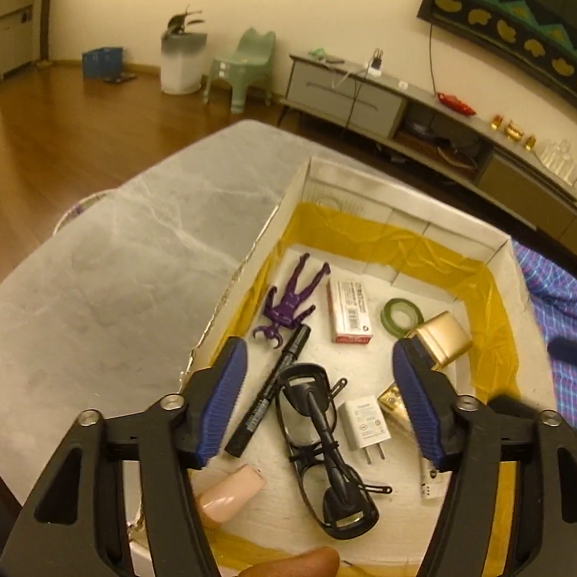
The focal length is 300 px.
- How wide is the red-white carton where the fingers would close on it? [cm]
- 3.9 cm.
- closer to camera: the white charger or the green tape roll?
- The white charger.
- Please compute the straight-line distance between the green tape roll at column 402, row 315 and the gold tin at column 444, row 339. [cm]
- 6.8 cm.
- Tell me the distance from the camera to the red-white carton. [cm]
- 28.9 cm.
